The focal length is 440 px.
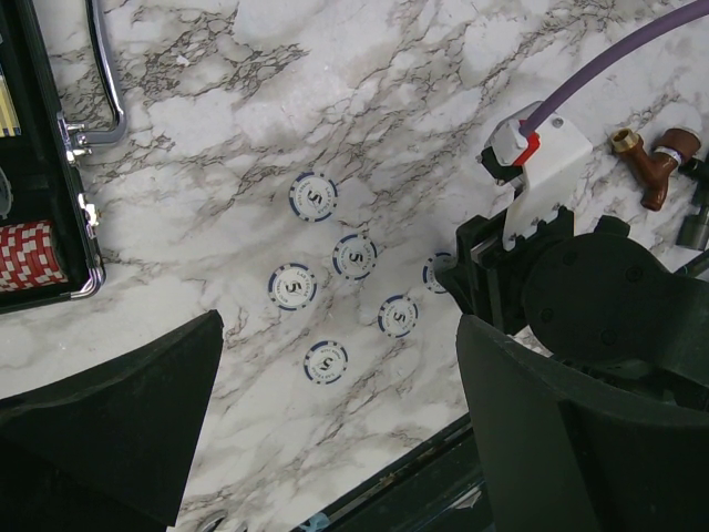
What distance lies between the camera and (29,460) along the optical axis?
6.3cm

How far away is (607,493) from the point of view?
0.205 feet

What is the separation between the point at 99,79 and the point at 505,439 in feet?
1.06

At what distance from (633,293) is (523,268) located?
112mm

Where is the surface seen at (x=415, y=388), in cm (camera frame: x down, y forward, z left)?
(11.6, 42.9, -5.8)

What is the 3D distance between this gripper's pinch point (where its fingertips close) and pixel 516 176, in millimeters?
158

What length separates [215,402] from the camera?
35.7 cm

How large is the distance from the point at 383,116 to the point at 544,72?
17.8cm

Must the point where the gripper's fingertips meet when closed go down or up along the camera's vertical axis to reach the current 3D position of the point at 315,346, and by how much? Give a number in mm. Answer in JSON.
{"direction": "down", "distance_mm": 47}

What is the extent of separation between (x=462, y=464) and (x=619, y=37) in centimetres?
48.0

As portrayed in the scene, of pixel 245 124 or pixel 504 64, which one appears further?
pixel 504 64

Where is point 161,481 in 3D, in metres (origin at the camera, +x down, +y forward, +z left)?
(0.051, 0.104, 0.048)

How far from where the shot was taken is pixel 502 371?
0.10 meters

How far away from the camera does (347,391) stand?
401 mm

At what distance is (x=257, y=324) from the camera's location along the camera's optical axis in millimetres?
358

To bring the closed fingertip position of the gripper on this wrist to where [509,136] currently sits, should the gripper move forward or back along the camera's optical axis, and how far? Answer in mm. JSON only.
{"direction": "forward", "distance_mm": 77}

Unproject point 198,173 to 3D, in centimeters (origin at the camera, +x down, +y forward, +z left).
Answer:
(-7.2, 32.0, 11.7)

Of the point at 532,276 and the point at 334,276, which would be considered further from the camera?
the point at 334,276

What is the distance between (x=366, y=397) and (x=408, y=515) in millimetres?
154

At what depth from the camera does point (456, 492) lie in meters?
0.47

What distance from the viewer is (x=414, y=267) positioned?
1.322ft

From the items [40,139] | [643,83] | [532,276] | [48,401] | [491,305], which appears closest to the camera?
[48,401]

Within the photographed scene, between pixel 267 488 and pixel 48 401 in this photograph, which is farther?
pixel 267 488

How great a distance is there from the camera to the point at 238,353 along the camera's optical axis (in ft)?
1.17

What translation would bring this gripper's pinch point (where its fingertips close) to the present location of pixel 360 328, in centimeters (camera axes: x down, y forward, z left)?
(3.3, 24.5, -0.9)

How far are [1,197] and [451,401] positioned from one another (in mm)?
406

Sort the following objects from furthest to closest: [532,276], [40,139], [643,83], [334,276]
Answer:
[643,83]
[334,276]
[40,139]
[532,276]
